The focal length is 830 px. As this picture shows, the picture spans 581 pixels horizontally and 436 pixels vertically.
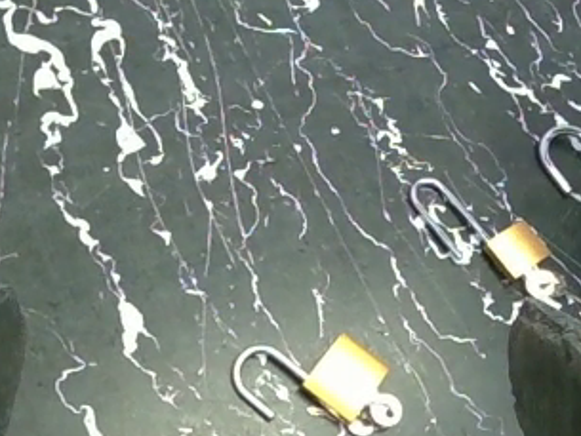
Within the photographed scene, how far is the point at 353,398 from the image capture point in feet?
1.36

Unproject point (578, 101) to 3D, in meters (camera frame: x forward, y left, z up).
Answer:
(0.541, -0.188, 0.076)

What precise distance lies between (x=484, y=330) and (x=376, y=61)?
0.18 metres

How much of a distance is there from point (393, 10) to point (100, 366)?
0.30 metres

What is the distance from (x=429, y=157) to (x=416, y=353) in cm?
12.4

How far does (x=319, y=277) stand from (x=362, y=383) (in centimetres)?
6.5

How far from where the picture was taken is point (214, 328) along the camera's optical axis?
0.43m

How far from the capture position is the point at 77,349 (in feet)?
1.34

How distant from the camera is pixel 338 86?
20.04 inches

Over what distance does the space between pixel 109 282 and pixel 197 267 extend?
47 mm

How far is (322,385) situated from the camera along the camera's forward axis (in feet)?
1.36

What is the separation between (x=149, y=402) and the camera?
405 mm

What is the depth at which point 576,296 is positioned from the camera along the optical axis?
0.48m

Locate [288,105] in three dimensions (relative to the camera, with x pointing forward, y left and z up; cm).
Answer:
(49.6, 0.1, 6.8)

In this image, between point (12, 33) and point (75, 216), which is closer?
point (75, 216)

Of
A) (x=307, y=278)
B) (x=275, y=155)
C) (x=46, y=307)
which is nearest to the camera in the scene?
(x=46, y=307)

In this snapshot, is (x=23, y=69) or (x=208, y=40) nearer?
(x=23, y=69)

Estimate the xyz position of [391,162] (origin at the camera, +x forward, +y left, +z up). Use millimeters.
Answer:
(493, -60, 33)

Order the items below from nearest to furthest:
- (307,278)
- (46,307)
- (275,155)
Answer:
(46,307), (307,278), (275,155)

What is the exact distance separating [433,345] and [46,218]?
21.8 centimetres

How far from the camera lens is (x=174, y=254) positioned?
1.448ft

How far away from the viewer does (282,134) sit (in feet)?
1.60
